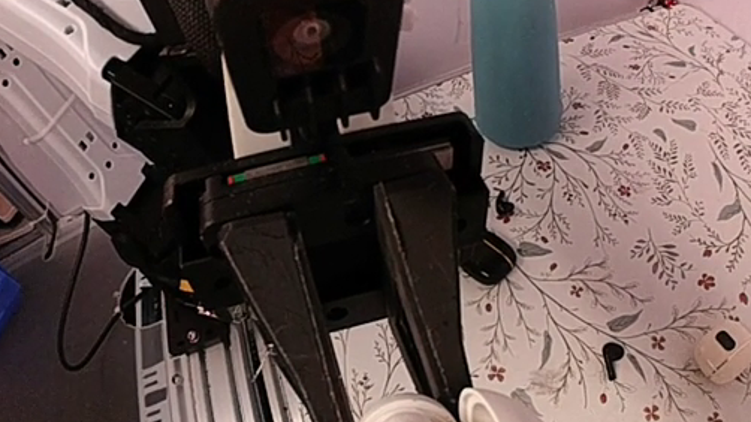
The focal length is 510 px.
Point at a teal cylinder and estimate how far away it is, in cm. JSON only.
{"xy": [513, 33], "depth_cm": 44.2}
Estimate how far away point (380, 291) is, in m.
0.172
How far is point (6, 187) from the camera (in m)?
0.541
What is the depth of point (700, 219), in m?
0.457
